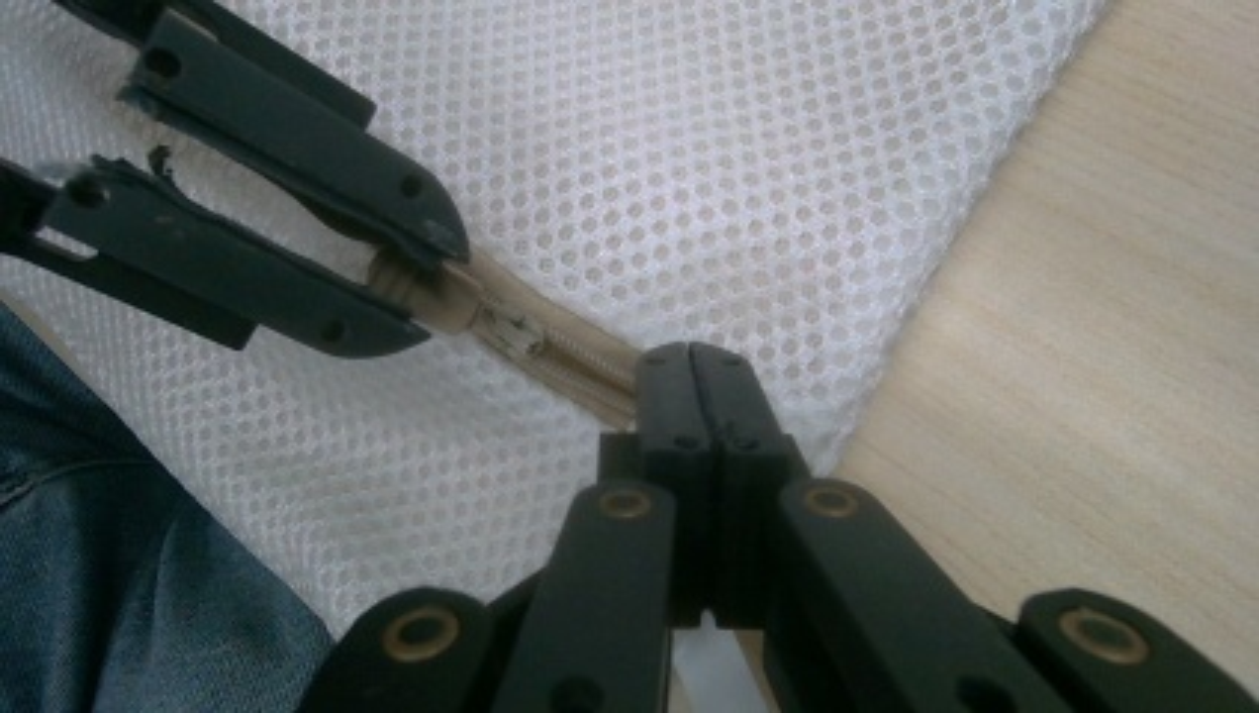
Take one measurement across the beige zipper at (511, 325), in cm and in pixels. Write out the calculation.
Actual span ~ 1.3 cm
Endpoints: (498, 351), (532, 288)
Apparent span = sqrt((532 - 498)**2 + (351 - 288)**2) = 72 px
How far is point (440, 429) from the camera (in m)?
0.115
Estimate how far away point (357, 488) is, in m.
0.116
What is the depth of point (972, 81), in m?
0.107
